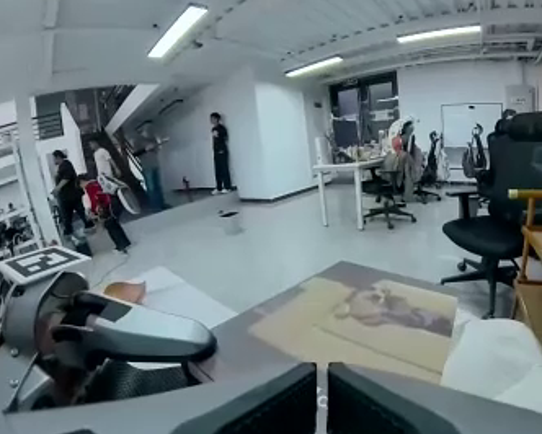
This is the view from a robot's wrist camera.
Let me know the depth of pixel column 173, row 239.
Its depth is about 3.65 m.
depth check: pixel column 245, row 48 vs pixel column 276, row 118, which is farther
Pixel column 276, row 118, by depth.
From pixel column 245, row 48, how far is pixel column 387, row 214?
My estimate is 3.55 m.
